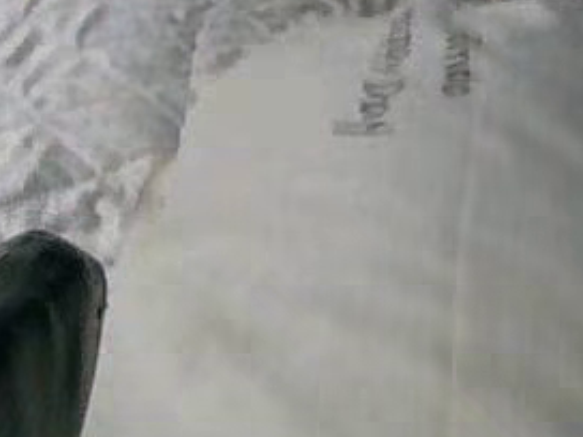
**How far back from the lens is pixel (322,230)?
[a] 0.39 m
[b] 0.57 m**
a

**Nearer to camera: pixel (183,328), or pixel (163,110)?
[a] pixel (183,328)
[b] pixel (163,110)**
a

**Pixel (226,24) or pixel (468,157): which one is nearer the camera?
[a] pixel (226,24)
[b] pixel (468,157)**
b

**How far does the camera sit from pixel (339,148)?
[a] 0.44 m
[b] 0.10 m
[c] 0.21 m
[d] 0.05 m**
a

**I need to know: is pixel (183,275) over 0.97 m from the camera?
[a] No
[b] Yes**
a

